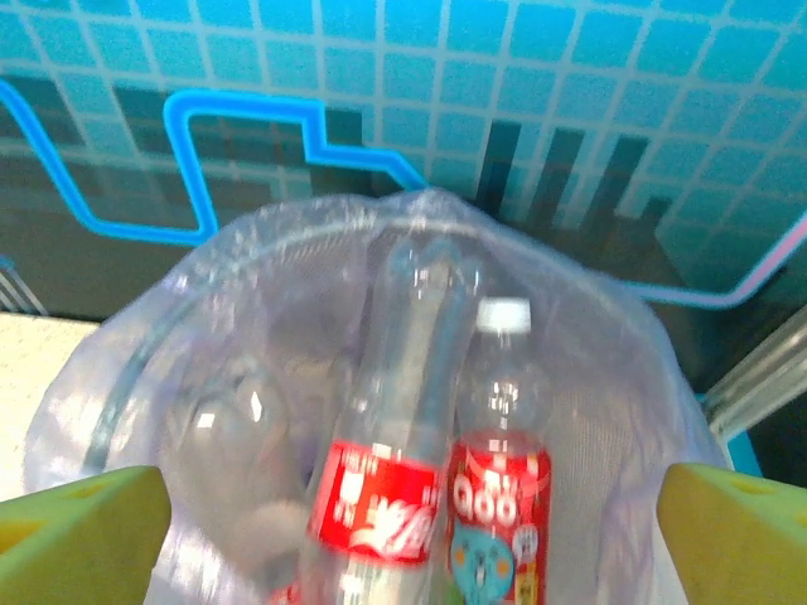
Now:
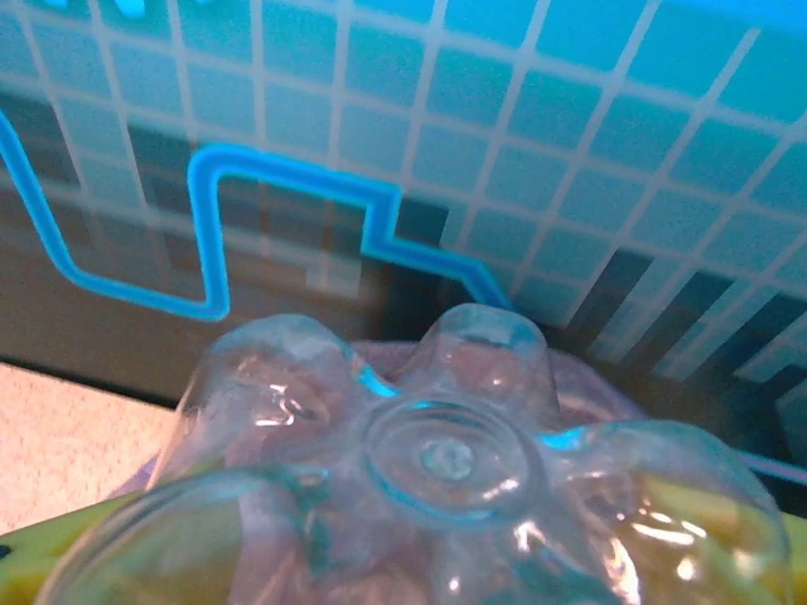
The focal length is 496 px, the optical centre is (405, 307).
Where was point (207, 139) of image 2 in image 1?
[173, 88]
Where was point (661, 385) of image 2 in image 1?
[564, 235]
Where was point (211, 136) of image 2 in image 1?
[175, 85]
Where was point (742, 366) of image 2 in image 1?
[617, 206]
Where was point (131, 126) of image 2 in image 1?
[115, 88]
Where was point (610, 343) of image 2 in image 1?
[513, 205]
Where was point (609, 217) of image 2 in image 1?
[478, 96]
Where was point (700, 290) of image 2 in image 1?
[564, 145]
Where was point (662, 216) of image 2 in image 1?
[515, 88]
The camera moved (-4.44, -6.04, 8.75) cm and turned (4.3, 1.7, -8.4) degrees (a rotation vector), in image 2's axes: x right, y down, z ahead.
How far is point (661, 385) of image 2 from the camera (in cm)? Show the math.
Match in image 1: (564, 235)
Lens distortion: small
With the camera's turn undone = (564, 235) rotated by (-4.3, -1.7, 8.4) degrees = (553, 296)
Shift in x = 553 − 661 = -108 px
Pixels from centre = 553 − 405 = 148 px
Depth = (focal length × move right − pixels from centre × move ahead) ÷ shift = (496 × (-4.44) − 148 × 8.75) ÷ (-108) = (-2202.24 − 1295) ÷ (-108) = -3497.24 ÷ (-108) = 32.4 cm
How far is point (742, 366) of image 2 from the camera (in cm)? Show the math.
Match in image 1: (617, 206)
Lens distortion: small
With the camera's turn undone = (617, 206) rotated by (-4.3, -1.7, 8.4) degrees = (607, 275)
Shift in x = 607 − 742 = -135 px
Pixels from centre = 607 − 405 = 202 px
Depth = (focal length × move right − pixels from centre × move ahead) ÷ shift = (496 × (-4.44) − 202 × 8.75) ÷ (-135) = (-2202.24 − 1767.5) ÷ (-135) = -3969.74 ÷ (-135) = 29.4 cm
